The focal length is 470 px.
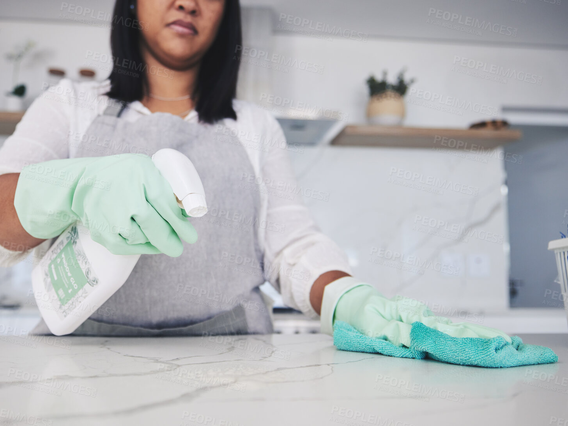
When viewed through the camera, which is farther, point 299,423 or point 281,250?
point 281,250

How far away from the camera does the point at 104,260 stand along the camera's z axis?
56 centimetres

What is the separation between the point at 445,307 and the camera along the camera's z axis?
2078 millimetres

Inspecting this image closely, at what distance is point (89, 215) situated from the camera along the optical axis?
550 mm

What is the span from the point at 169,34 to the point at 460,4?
1516 mm

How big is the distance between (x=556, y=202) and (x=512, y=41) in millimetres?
937

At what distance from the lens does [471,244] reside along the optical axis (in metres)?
2.21

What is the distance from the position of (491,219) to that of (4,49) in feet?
7.49

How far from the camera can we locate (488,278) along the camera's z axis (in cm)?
220

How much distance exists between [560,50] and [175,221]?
2.52m

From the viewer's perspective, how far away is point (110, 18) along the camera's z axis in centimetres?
196

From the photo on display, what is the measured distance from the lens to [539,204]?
2.80 metres

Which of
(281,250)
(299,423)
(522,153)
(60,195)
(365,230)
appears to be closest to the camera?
(299,423)

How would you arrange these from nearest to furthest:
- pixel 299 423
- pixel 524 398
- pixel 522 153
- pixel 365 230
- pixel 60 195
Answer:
pixel 299 423 < pixel 524 398 < pixel 60 195 < pixel 365 230 < pixel 522 153

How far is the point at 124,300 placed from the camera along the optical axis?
30.1 inches

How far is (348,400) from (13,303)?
1.65m

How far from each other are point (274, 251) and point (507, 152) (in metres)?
2.69

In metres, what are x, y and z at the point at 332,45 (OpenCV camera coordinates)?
(0.22, -0.77, 2.19)

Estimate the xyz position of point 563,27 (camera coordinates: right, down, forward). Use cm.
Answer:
(123, -82, 214)

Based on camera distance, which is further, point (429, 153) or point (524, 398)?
point (429, 153)

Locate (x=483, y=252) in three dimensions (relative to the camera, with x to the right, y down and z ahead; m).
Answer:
(0.91, 0.18, 2.21)

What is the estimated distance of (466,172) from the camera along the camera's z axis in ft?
7.31
